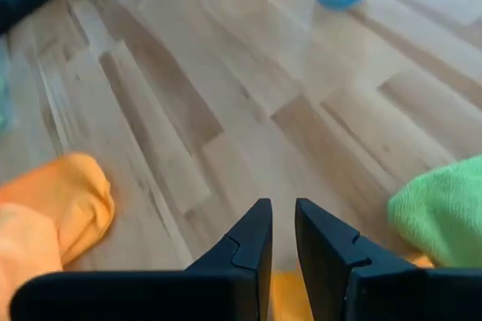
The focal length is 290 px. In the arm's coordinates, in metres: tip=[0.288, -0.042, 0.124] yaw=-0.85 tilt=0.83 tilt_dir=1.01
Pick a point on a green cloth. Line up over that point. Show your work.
Green cloth: pixel (464, 209)
Spot straight below the gripper: (324, 252)
Offset right in the image ≈ 0.096 m
Offset up in the image ≈ 0.021 m
Image right, in the arm's axes = (cos(yaw), sin(yaw)) = (cos(-0.85), sin(-0.85)) = (0.660, -0.751)
Image up, in the arm's axes = (-sin(yaw), cos(yaw)) = (0.751, 0.660)
Move = offset right × image right + offset up × image up = 0.096 × (0.660, -0.751) + 0.021 × (0.751, 0.660) = (0.079, -0.058) m
New position = tip + move = (0.288, -0.042) + (0.079, -0.058) = (0.367, -0.100) m
Length of the move = √(0.079² + (-0.058)²) = 0.098 m
Lined up before the move (within 0.02 m)? 0.098 ≥ 0.02, so no
